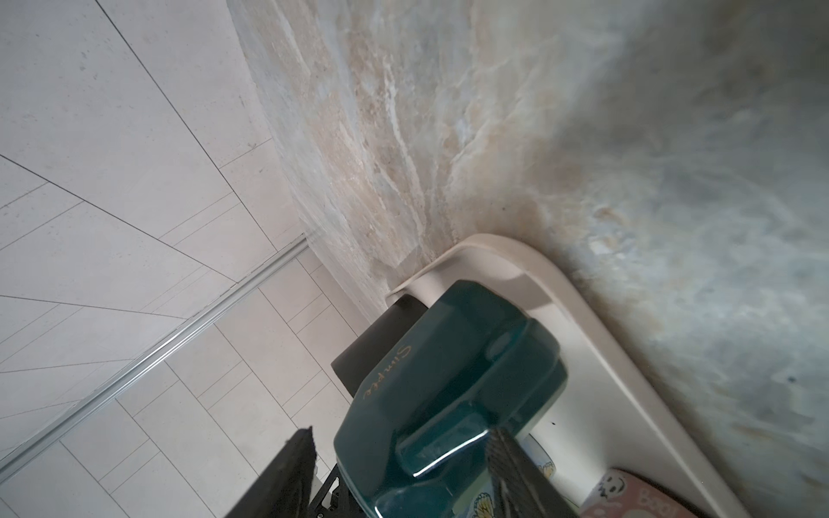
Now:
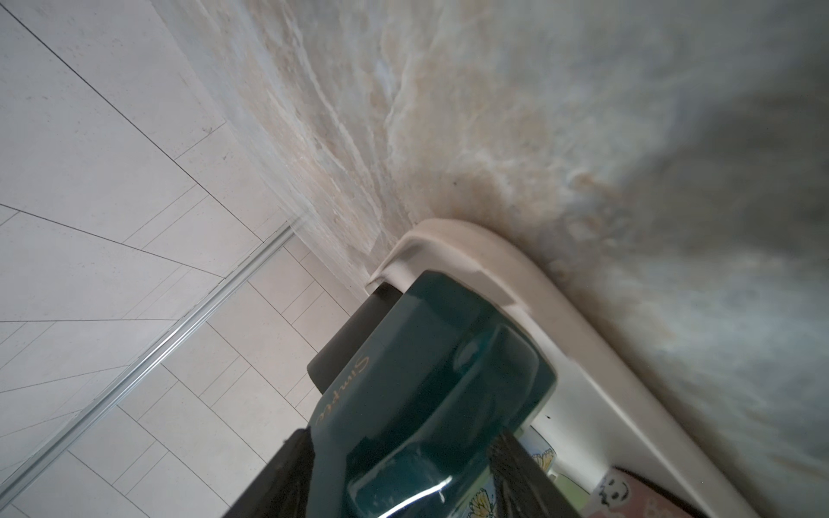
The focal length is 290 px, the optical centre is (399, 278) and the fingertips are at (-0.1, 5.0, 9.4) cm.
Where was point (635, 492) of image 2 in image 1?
[630, 485]
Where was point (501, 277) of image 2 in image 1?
[541, 279]
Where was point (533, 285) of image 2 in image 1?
[562, 288]
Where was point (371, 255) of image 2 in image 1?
[399, 268]
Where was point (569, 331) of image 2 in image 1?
[587, 322]
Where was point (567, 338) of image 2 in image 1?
[585, 327]
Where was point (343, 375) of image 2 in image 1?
[386, 361]
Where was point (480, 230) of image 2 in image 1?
[521, 244]
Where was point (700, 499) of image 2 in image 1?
[688, 469]
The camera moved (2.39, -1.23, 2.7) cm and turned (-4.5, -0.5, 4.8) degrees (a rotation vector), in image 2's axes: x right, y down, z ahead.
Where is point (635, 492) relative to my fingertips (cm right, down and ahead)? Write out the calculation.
Match in image 1: (630, 485)
Lens distortion: small
Corrected for the turn = (630, 485) rotated by (4.5, 0.5, -4.8) degrees = (638, 435)
Disparity in y = 435 - 492 = -57 px
Pixels from centre = 435 - 278 = 157 px
Depth = (focal length * move down - pixels from centre * move ahead) / disparity = (290 * (-1.23) - 157 * 2.7) / (-57) = (-356.7 - 423.9) / (-57) = -780.6 / (-57) = 13.7 cm
Right of the camera ≈ 11.2 cm
Down from the camera ≈ 9.4 cm
From the fingertips = (right, down, depth) - fingertips = (11.2, 9.4, 13.7) - (-0.1, 5.0, 9.4) = (11.3, 4.4, 4.3) cm
If I closed now, would that point be between the fingertips? no
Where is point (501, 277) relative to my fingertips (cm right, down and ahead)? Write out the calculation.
Match in image 1: (541, 279)
Lens distortion: small
Corrected for the turn = (541, 279) rotated by (4.5, 0.5, -4.8) degrees = (543, 244)
Disparity in x = 543 - 501 = 42 px
Pixels from centre = 543 - 399 = 144 px
Depth = (focal length * move right - pixels from centre * move ahead) / disparity = (290 * 2.39 - 144 * 2.7) / 42 = (693.1 - 388.8) / 42 = 304.3 / 42 = 7.2 cm
Right of the camera = (x - centre x) * depth / focal length = (501 - 399) * 7.2 / 290 = 2.5 cm
Down from the camera = (y - centre y) * depth / focal length = (277 - 278) * 7.2 / 290 = 0.0 cm
From the fingertips = (right, down, depth) - fingertips = (2.5, 0.0, 7.2) - (-0.1, 5.0, 9.4) = (2.6, -5.0, -2.2) cm
If I closed now, would that point be between the fingertips? no
